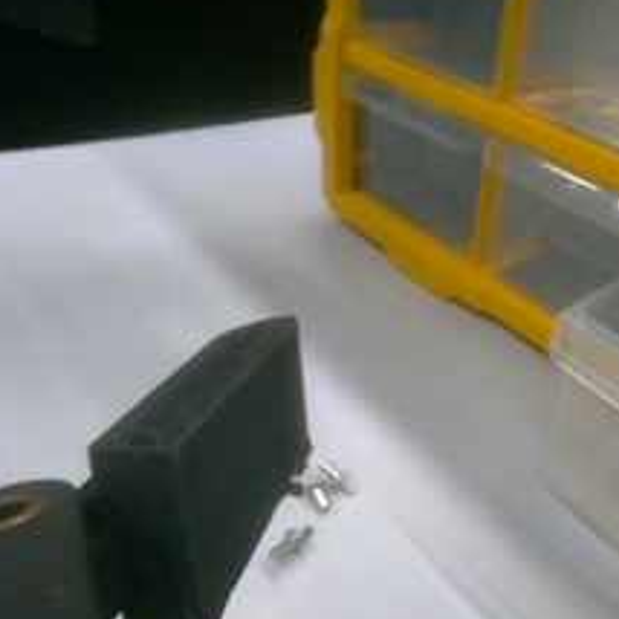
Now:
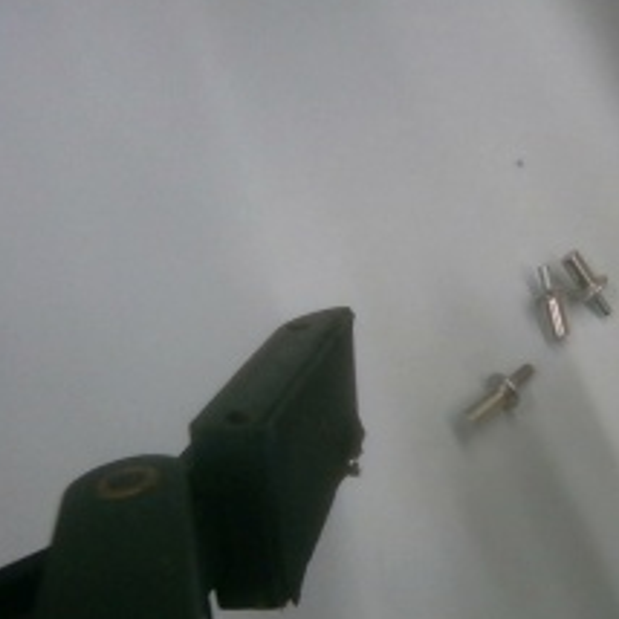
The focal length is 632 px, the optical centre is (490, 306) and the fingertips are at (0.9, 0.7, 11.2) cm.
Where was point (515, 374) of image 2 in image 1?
[302, 530]
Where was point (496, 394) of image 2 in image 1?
[290, 540]
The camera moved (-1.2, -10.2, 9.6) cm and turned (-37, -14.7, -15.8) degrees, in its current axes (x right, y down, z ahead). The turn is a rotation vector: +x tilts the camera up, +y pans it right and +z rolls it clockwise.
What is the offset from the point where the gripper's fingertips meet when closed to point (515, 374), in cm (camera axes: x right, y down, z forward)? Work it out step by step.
Match in image 1: (302, 530)
Lens distortion: small
Without the rotation = (302, 530) rotated by (37, 14.7, 15.8) degrees = (478, 73)
Parallax in y = 73 - 374 = -301 px
Pixels from centre = 73 - 306 = -233 px
Depth = (focal length × move down - pixels from centre × move ahead) / parallax = (632 × (-10.2) - (-233) × 9.6) / (-301) = (-6446.4 - (-2236.8)) / (-301) = -4209.6 / (-301) = 14.0 cm
Right of the camera = (x - centre x) × depth / focal length = (515 - 490) × 14.0 / 632 = 0.6 cm
Down from the camera = (y - centre y) × depth / focal length = (374 - 306) × 14.0 / 632 = 1.5 cm
From the fingertips = (right, down, depth) - fingertips = (0.6, 1.5, 14.0) - (0.9, 0.7, 11.2) = (-0.3, 0.8, 2.8) cm
Between the fingers? no
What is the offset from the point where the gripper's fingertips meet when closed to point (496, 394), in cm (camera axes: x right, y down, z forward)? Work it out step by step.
Match in image 1: (290, 540)
Lens distortion: small
Without the rotation = (290, 540) rotated by (37, 14.7, 15.8) degrees = (466, 80)
Parallax in y = 80 - 394 = -314 px
Pixels from centre = 80 - 306 = -226 px
Depth = (focal length × move down - pixels from centre × move ahead) / parallax = (632 × (-10.2) - (-226) × 9.6) / (-314) = (-6446.4 - (-2169.6)) / (-314) = -4276.8 / (-314) = 13.6 cm
Right of the camera = (x - centre x) × depth / focal length = (496 - 490) × 13.6 / 632 = 0.1 cm
Down from the camera = (y - centre y) × depth / focal length = (394 - 306) × 13.6 / 632 = 1.9 cm
From the fingertips = (right, down, depth) - fingertips = (0.1, 1.9, 13.6) - (0.9, 0.7, 11.2) = (-0.8, 1.2, 2.4) cm
Between the fingers? no
